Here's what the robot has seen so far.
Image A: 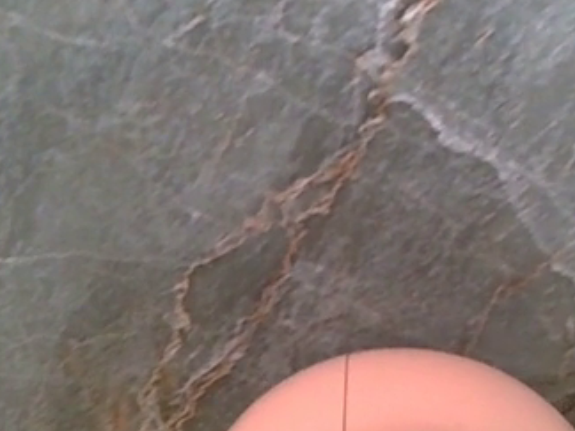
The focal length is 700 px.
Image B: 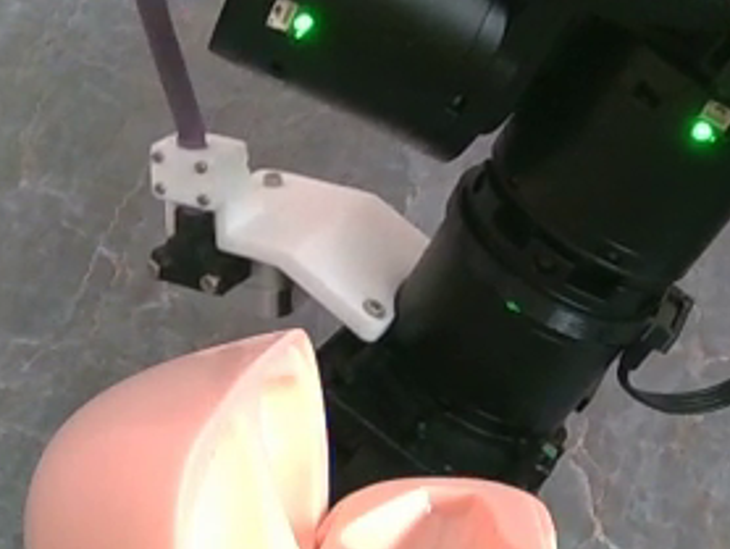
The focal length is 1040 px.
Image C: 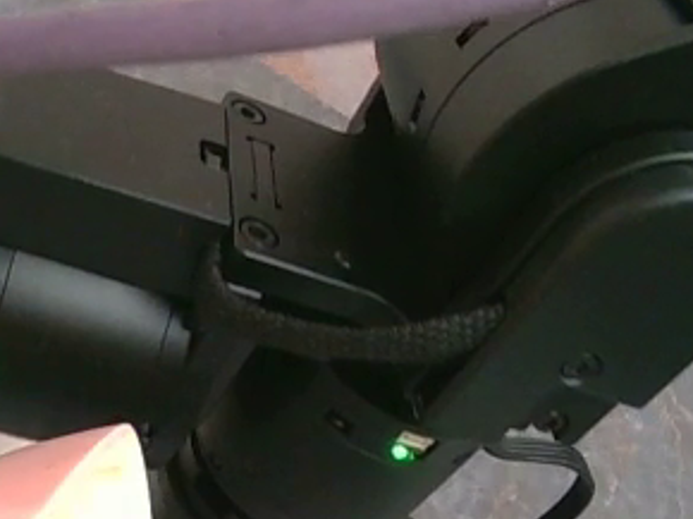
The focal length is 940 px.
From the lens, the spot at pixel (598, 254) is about 13.3 centimeters away.
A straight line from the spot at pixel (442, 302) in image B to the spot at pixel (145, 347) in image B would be 16.7 centimeters long.
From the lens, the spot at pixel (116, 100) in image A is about 8.5 centimeters away.
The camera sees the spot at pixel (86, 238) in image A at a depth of 8.9 centimeters.
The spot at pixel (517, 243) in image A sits 8.2 centimeters from the camera.
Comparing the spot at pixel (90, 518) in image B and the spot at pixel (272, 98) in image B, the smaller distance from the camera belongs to the spot at pixel (90, 518) in image B.
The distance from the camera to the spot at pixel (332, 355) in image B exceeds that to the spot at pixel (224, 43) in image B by 5.0 centimeters.
